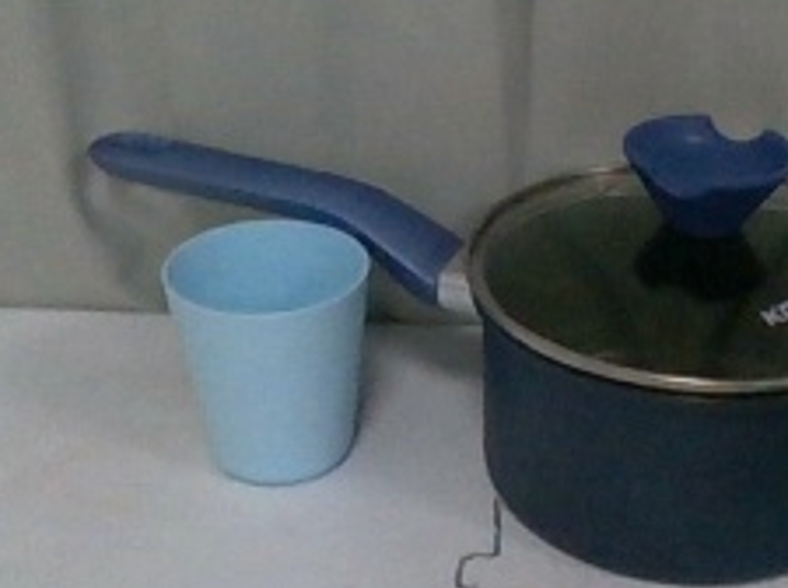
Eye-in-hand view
- Suppose the blue cup at (253, 271) moved straight down the image without any sideways drift. Would it end up in the left half of the frame?
- Yes.
- Which side edge, left or right, could the blue cup at (253, 271) reach only after the longer sideways trip?
- Right.
